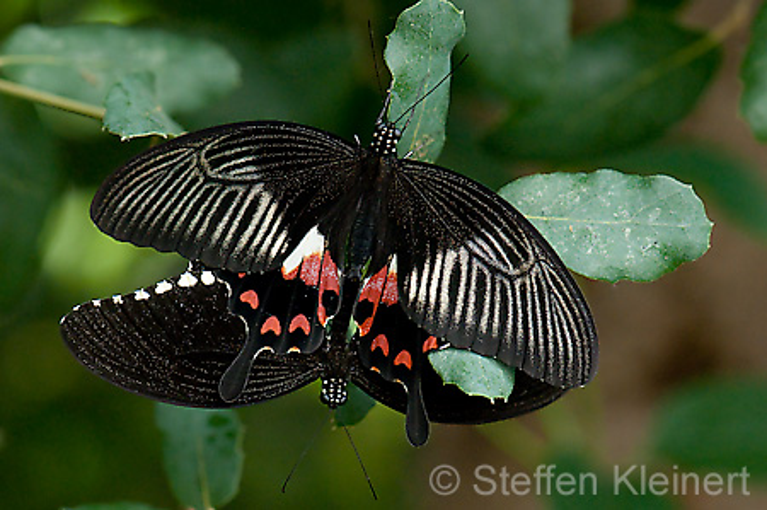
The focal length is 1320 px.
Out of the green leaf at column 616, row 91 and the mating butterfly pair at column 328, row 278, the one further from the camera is the green leaf.
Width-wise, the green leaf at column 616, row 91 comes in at 25 millimetres.
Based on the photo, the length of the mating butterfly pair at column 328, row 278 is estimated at 81 millimetres.
